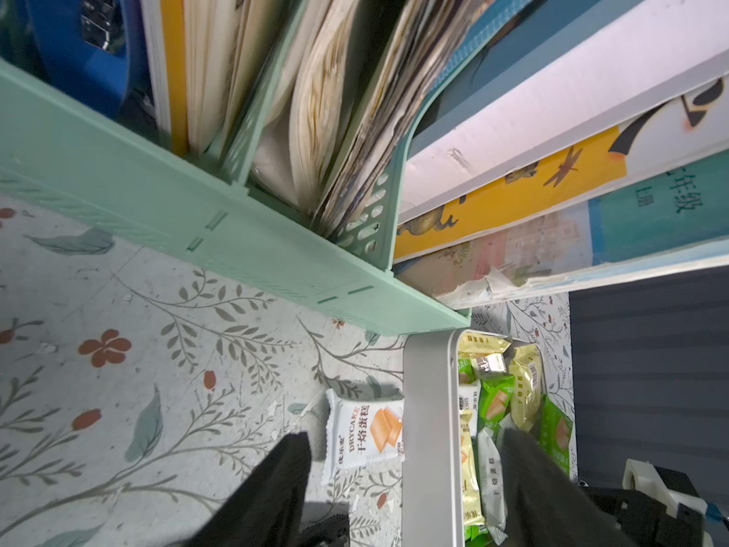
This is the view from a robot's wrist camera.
Q: how far to strafe and how far to raise or lower to aim at the mint green file organiser seen at <45, 151>
Roughly is fine. Reply in plain English.
A: I'd say 5 in left and 3 in up.
Q: In this image, how far are the gripper's fingertips from the white packet seen at <364, 424>? Roughly is fine. Reply in plain English.
A: I'd put it at 6 in.
Q: Forward gap along the gripper's pointing direction between gripper tips and the mint green file organiser seen at <45, 151>? Roughly is fine. Reply in plain English.
A: 2 in along the approach axis.
